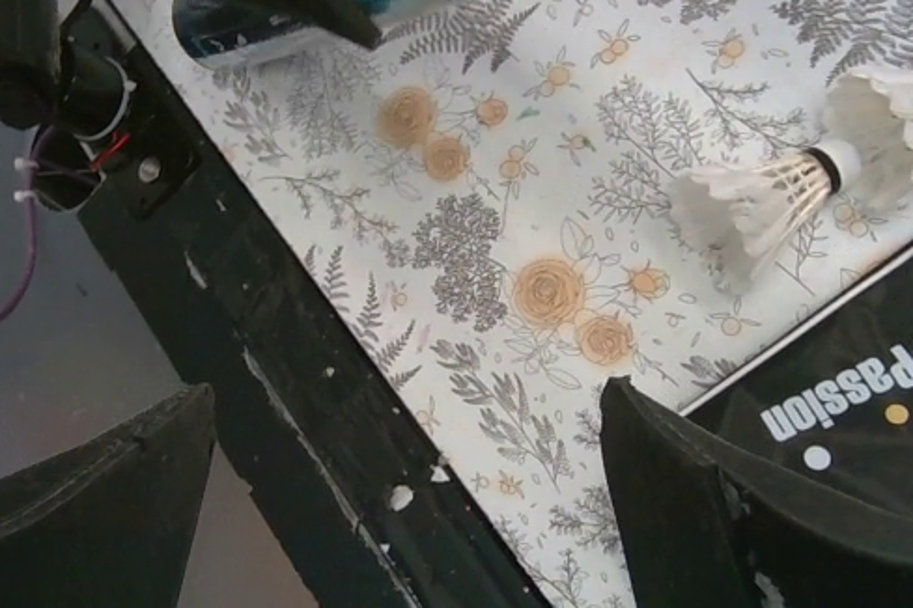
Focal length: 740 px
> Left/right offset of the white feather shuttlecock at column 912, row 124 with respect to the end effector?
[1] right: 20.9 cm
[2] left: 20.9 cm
[1] right: 20.9 cm
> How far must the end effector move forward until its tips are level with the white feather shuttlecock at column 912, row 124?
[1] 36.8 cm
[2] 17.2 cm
[2] 17.2 cm
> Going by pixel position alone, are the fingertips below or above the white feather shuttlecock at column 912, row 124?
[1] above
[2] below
[2] below
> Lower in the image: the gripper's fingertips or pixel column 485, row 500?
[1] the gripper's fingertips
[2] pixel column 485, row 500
[2] pixel column 485, row 500
